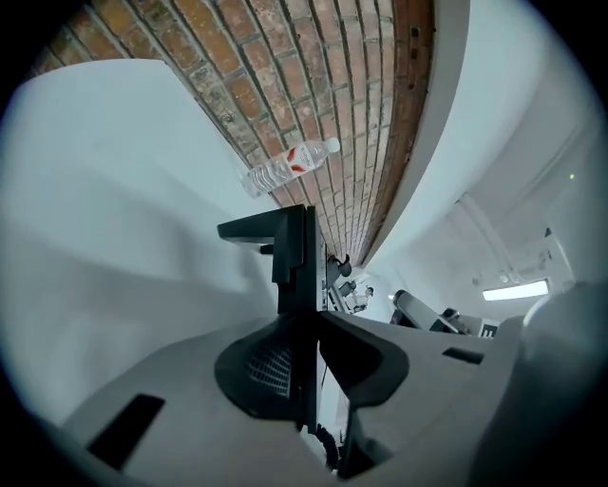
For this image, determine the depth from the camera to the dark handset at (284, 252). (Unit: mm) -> 113 mm
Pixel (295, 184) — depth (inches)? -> 20.6 in
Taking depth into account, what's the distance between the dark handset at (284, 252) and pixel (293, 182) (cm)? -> 46.0 cm
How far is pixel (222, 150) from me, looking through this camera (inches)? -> 9.9 in
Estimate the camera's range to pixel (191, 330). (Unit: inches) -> 2.7 in
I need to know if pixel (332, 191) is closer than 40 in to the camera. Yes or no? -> yes
